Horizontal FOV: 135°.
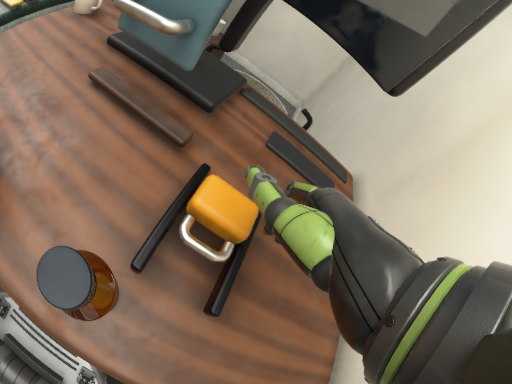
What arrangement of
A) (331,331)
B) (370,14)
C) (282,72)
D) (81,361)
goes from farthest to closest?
(282,72) > (81,361) > (331,331) > (370,14)

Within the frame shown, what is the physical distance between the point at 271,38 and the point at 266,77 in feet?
1.468

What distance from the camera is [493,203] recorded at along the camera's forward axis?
0.188 meters

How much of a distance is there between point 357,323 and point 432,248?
0.327m

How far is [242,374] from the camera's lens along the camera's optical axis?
196 mm

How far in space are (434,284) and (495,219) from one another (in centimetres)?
32.5

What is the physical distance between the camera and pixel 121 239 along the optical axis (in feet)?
0.664

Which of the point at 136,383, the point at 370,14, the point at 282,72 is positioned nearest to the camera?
the point at 136,383

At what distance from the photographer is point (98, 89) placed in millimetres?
258

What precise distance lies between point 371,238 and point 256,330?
0.744 ft

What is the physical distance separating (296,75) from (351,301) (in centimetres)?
237.4

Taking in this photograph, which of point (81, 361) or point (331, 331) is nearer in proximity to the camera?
point (331, 331)

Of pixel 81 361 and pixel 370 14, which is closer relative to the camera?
pixel 370 14

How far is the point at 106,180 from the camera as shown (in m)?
0.219

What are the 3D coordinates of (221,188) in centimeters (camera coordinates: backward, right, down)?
(-23.4, -3.8, -0.4)

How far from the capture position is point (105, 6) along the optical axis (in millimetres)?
355

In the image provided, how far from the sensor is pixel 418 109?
47.8 centimetres

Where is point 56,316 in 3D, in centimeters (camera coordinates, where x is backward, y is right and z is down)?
(-12.2, -19.6, 12.2)

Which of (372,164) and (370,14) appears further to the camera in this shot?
(372,164)

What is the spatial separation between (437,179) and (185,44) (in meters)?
0.475

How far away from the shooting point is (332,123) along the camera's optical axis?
1.048m

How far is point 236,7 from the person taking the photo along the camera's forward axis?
65.13 inches

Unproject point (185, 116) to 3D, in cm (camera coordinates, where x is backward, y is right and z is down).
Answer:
(-33.7, -11.9, -12.7)
